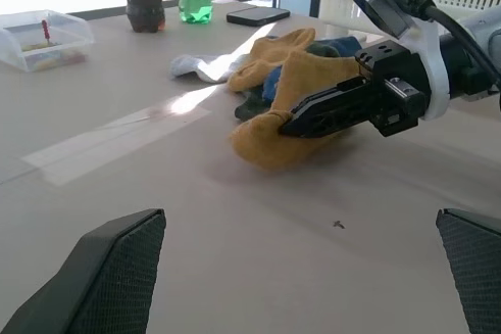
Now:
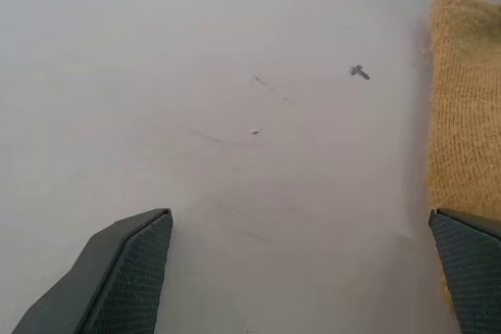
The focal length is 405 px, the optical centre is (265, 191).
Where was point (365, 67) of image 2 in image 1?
[341, 222]
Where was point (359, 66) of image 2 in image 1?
[338, 221]
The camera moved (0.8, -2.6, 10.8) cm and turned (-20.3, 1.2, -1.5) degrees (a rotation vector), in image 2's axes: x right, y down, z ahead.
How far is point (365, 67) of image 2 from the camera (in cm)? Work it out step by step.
Same point in image 1: (341, 222)
Lens distortion: small
Without the rotation = (341, 222) rotated by (20.3, -1.2, 1.5) degrees = (336, 78)
Disparity in x = 336 − 365 = -29 px
Pixels from centre = 336 − 265 = 71 px
Depth = (focal length × move right − pixels from centre × move ahead) ÷ disparity = (405 × 0.8 − 71 × 10.8) ÷ (-29) = (324 − 766.8) ÷ (-29) = -442.8 ÷ (-29) = 15.3 cm
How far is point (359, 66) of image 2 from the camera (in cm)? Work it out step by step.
Same point in image 1: (338, 221)
Lens distortion: small
Without the rotation = (338, 221) rotated by (20.3, -1.2, 1.5) degrees = (333, 76)
Disparity in x = 333 − 359 = -26 px
Pixels from centre = 333 − 265 = 68 px
Depth = (focal length × move right − pixels from centre × move ahead) ÷ disparity = (405 × 0.8 − 68 × 10.8) ÷ (-26) = (324 − 734.4) ÷ (-26) = -410.4 ÷ (-26) = 15.8 cm
